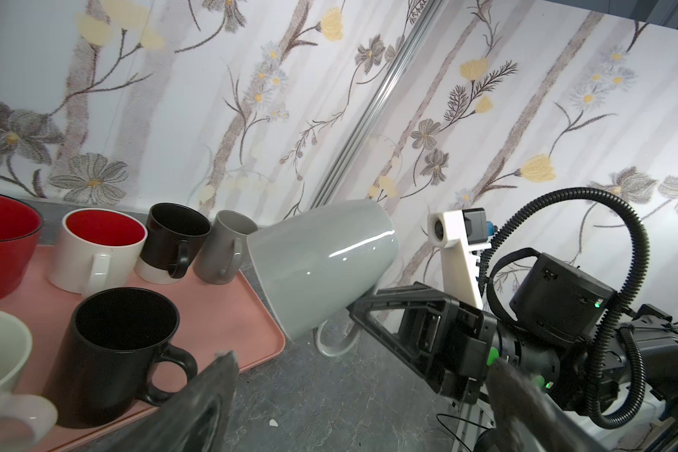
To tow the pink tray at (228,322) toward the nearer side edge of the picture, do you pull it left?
Yes
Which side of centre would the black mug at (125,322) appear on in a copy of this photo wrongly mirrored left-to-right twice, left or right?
Left
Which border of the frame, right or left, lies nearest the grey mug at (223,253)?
Left
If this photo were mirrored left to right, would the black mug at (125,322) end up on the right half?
Yes
